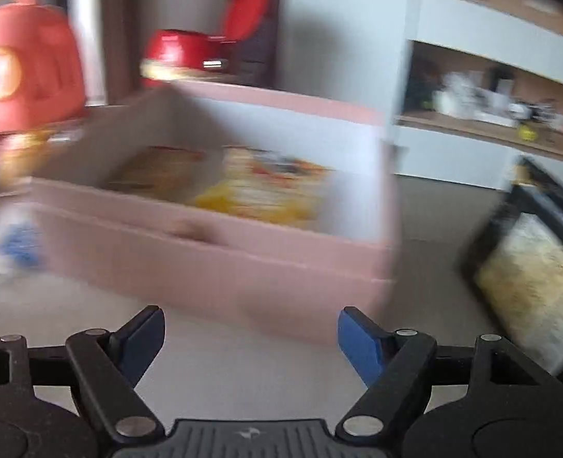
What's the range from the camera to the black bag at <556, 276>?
Approximately 30.0 cm.
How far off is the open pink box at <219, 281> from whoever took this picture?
Approximately 19.0 cm.
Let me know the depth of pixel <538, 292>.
Approximately 31.7 cm.
